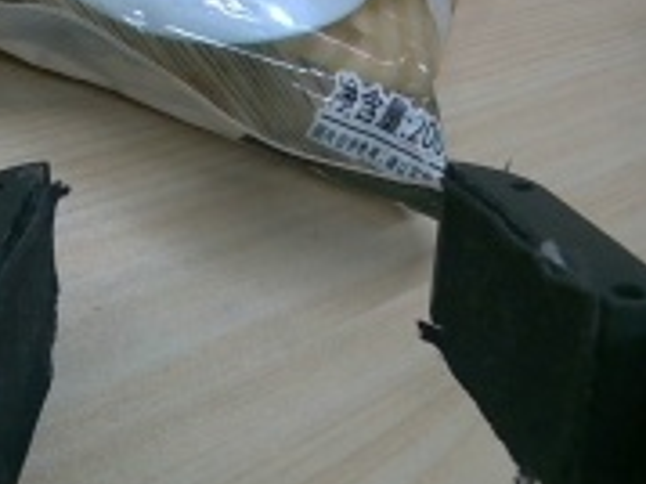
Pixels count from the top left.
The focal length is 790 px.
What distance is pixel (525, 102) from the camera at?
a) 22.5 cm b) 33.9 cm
a
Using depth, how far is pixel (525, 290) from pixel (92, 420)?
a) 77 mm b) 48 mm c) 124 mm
a
